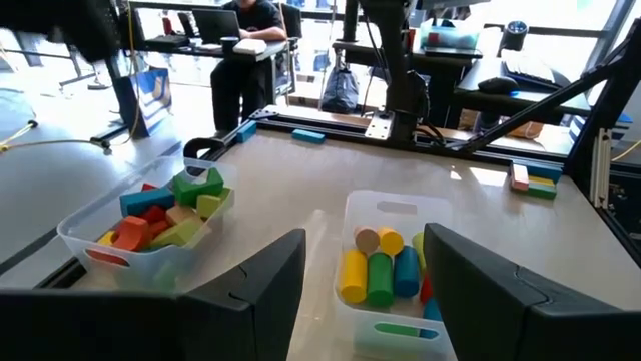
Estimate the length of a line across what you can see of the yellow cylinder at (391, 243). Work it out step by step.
Actual size ≈ 3.4 cm
Edges: (389, 227), (393, 255)
Size in the image = √((393 - 389)² + (255 - 227)²) = 28 px
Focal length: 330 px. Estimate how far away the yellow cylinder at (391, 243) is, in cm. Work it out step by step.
Depth = focal length × actual size / size in the image = 330 × 3.4 / 28 = 40.1 cm
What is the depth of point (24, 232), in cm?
175.4
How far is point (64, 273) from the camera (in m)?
0.383
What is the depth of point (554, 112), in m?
0.851
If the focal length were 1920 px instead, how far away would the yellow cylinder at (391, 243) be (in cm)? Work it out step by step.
Depth = focal length × actual size / size in the image = 1920 × 3.4 / 28 = 233.1 cm
